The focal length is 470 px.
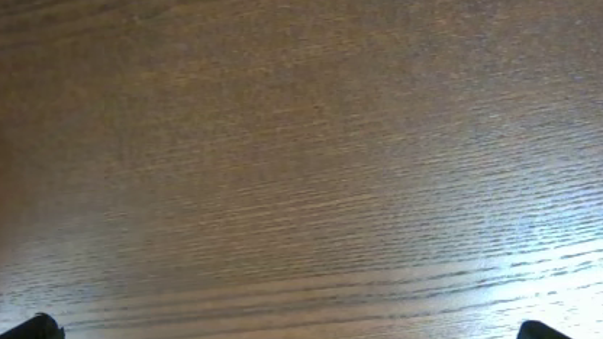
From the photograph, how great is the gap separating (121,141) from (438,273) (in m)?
0.167

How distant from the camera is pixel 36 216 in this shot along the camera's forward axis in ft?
0.759

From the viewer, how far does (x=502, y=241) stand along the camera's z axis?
23.0 cm

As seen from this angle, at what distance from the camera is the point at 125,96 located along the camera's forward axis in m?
0.214

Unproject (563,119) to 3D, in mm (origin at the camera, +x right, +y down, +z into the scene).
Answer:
(117, -22, 214)

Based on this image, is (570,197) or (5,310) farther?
(5,310)

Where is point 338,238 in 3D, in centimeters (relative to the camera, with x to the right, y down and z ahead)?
(1.8, 3.4, 23.1)

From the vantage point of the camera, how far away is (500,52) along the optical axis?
20.7 centimetres

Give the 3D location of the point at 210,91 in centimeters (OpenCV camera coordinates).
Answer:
(-4.1, -3.5, 21.3)

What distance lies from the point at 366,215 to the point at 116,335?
14.9cm

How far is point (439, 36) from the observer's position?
205mm

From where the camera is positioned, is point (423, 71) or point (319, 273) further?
point (319, 273)

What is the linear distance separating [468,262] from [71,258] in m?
0.201

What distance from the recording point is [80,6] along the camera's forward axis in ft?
0.669

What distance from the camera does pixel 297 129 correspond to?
217mm

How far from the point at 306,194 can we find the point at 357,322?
0.244 feet

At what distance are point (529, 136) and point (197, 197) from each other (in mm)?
157

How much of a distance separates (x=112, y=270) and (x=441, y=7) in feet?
0.661

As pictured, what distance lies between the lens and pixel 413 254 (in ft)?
0.763

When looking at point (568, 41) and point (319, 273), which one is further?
point (319, 273)

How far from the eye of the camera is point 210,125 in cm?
21.7
